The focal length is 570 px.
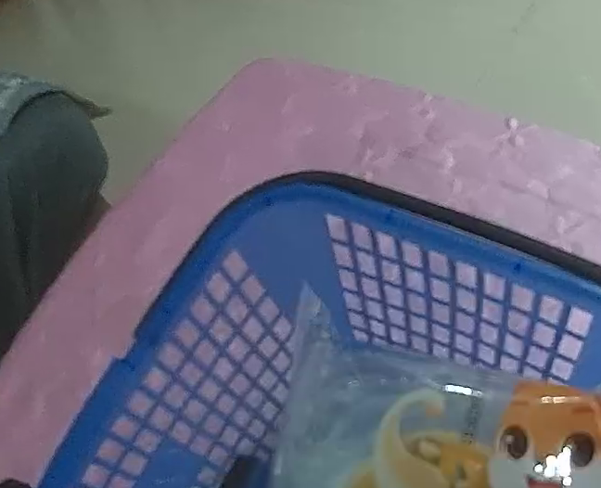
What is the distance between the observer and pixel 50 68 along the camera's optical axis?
4.847 ft

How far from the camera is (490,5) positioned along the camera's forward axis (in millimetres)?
1124

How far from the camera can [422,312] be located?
0.22 metres

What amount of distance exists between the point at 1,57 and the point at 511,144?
1856 millimetres

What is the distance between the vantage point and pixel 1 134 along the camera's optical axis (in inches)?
21.95

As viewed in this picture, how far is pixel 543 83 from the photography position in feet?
3.11

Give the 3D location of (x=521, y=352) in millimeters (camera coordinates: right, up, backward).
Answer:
(80, -39, -192)

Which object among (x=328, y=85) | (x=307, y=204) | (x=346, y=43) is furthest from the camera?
(x=346, y=43)

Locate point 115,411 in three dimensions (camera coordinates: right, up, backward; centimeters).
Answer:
(-6.2, -5.2, -17.4)

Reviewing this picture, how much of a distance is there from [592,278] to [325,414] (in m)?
0.10

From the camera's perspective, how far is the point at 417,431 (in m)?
0.10

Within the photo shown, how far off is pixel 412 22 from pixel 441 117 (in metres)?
0.88

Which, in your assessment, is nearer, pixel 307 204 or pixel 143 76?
pixel 307 204

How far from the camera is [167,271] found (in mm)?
332

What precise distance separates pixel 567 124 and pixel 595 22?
13.56 inches

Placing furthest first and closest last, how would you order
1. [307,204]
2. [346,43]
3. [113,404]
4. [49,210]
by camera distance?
1. [346,43]
2. [49,210]
3. [307,204]
4. [113,404]

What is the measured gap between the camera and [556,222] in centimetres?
29.2

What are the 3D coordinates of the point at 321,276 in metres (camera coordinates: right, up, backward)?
(0.008, -0.013, -0.231)

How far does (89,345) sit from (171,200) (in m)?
0.10

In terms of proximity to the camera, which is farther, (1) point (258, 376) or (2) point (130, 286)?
(2) point (130, 286)

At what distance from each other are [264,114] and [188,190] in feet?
0.26

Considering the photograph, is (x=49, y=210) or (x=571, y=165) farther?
(x=49, y=210)

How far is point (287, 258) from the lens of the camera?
220 mm
